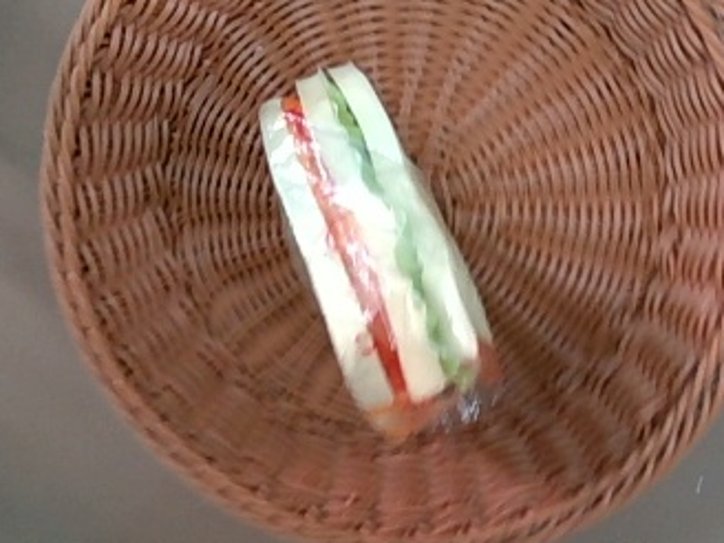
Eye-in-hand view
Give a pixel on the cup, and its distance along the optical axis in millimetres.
No cup in view, so I can't say.
Point (477, 493) is how far from point (665, 230)?
Approx. 140 mm.
Give a pixel on the sandwich, and its distance along the optical axis in millimetres.
(376, 259), 336 mm
Compute the norm of the vector from point (98, 153) to point (332, 96).
Approx. 102 mm.
